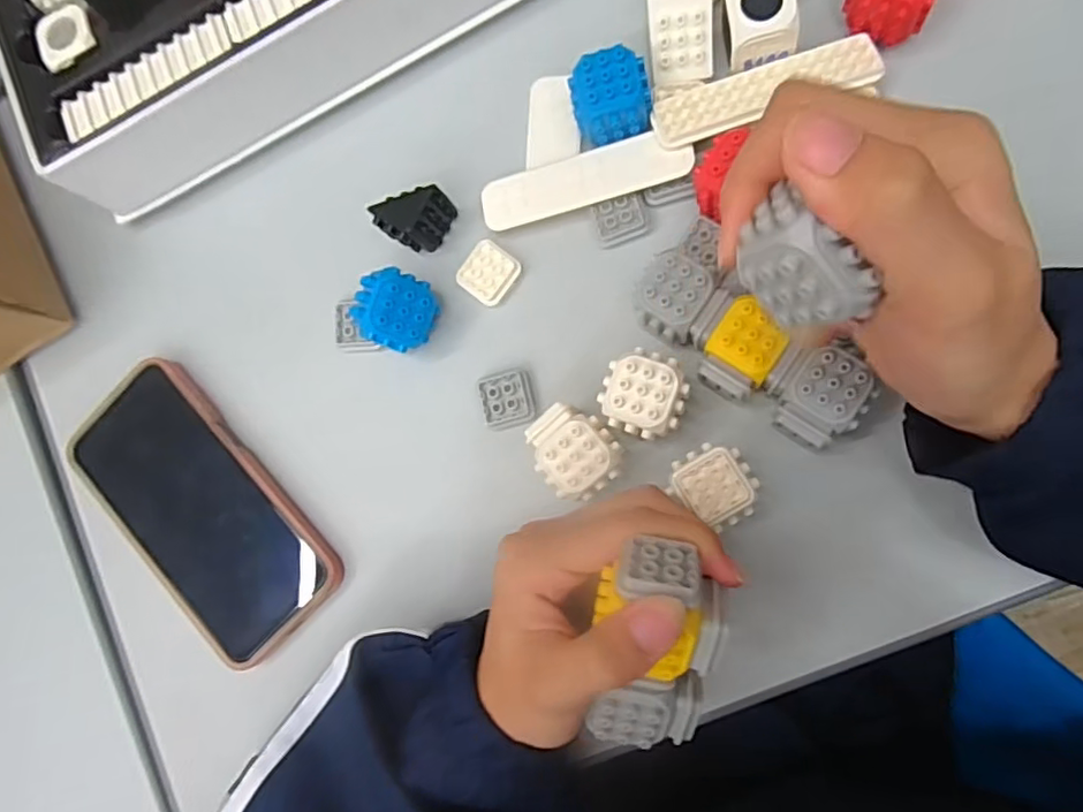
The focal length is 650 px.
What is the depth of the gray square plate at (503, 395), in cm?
33.0
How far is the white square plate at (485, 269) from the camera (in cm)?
33.5
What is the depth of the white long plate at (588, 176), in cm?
31.9
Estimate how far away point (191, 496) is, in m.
0.349
